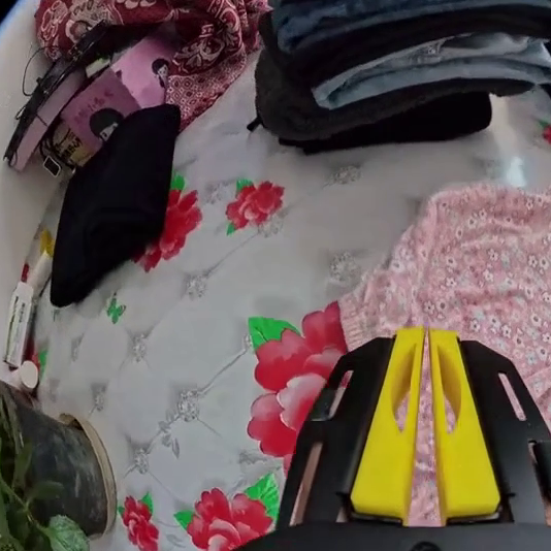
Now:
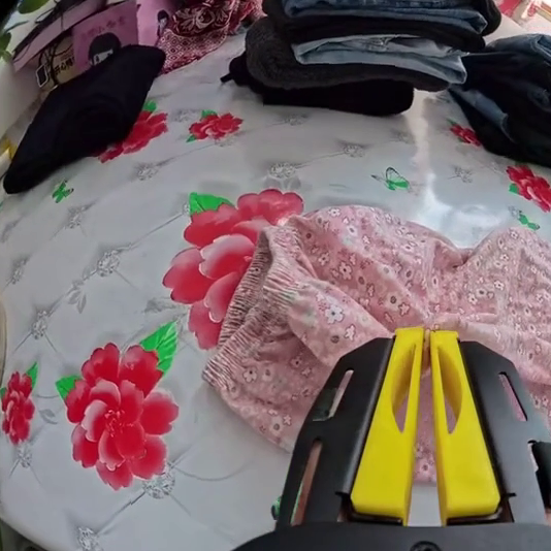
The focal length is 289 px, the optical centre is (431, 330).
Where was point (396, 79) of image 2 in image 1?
[466, 91]
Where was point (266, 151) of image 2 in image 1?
[321, 236]
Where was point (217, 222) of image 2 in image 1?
[285, 356]
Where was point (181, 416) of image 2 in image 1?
out of view
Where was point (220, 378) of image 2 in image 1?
hidden
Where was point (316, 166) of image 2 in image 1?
[385, 250]
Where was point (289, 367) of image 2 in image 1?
hidden
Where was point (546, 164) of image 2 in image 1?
out of view
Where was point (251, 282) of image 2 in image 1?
hidden
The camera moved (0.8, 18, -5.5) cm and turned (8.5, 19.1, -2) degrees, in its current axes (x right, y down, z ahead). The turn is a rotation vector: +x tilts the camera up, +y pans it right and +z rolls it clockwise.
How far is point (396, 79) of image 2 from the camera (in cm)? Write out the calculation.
Same point in image 1: (466, 91)
Lens distortion: too large to triangulate
Estimated depth ≈ 38.9 cm
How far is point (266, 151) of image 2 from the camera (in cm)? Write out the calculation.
Same point in image 1: (321, 236)
Lens distortion: too large to triangulate
Estimated depth ≈ 32.5 cm
